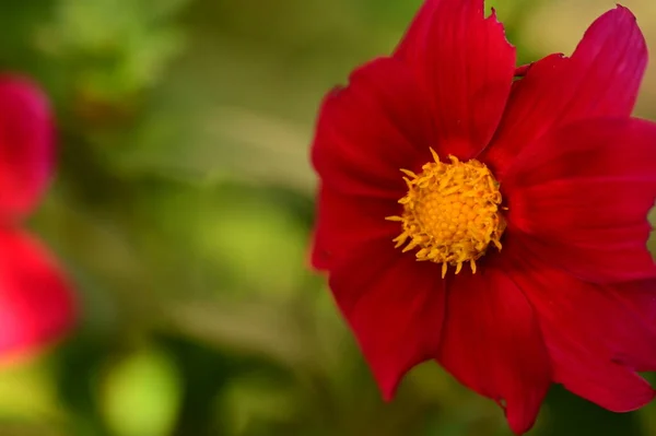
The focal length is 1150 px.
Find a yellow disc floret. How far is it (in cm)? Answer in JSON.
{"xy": [451, 212], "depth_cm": 15.8}
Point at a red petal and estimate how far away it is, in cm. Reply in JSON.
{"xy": [574, 85], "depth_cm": 14.1}
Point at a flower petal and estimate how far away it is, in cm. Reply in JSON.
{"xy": [587, 333], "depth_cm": 14.8}
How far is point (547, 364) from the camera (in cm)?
15.1
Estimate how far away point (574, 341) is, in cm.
14.9
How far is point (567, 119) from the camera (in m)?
0.143
